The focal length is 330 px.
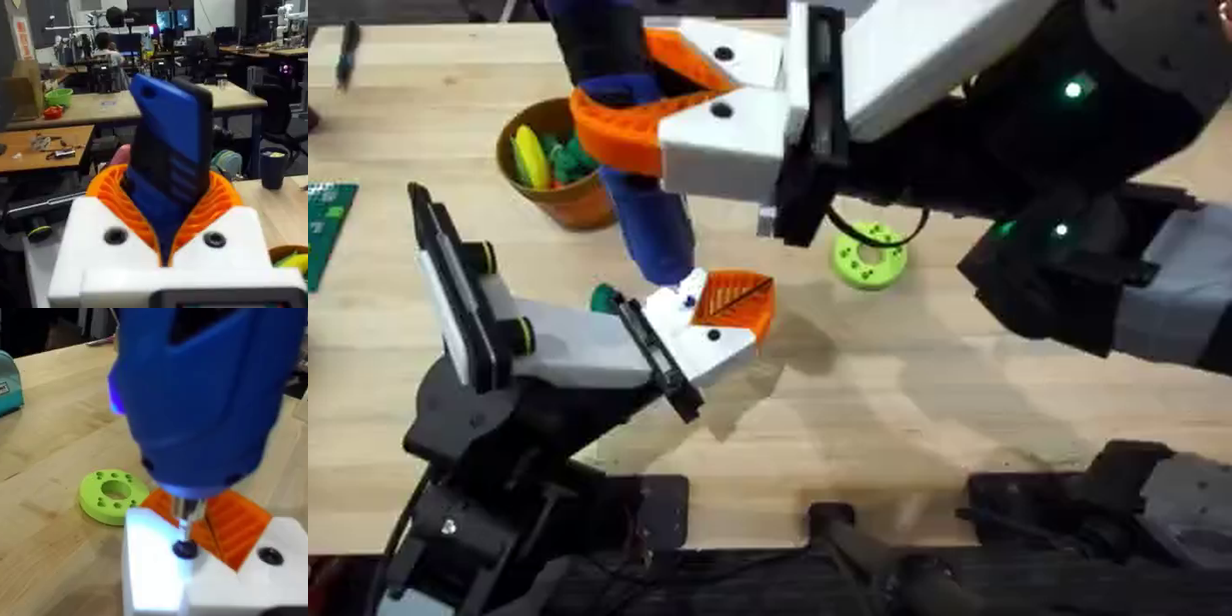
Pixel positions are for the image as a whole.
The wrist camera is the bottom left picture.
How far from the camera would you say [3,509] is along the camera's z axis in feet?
1.130

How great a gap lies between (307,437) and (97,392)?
40.4cm

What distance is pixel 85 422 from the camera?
52.5 cm

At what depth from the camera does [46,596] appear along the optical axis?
282mm

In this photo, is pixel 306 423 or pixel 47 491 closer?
pixel 47 491

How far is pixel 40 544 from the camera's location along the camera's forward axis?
0.322 meters

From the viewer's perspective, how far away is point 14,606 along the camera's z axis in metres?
0.267

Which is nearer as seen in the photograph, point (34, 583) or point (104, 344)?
point (34, 583)

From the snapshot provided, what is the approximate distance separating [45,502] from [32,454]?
0.093 metres

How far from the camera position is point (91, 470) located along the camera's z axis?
1.421 ft

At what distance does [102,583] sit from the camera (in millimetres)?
307

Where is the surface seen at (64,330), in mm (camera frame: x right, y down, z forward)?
(-570, -839, 2083)

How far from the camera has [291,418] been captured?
728 mm

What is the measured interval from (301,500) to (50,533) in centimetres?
35.4

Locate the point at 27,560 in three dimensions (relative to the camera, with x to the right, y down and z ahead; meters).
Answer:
(-0.120, 0.094, 0.304)

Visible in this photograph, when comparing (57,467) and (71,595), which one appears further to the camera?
(57,467)

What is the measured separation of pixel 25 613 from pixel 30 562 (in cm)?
5.1
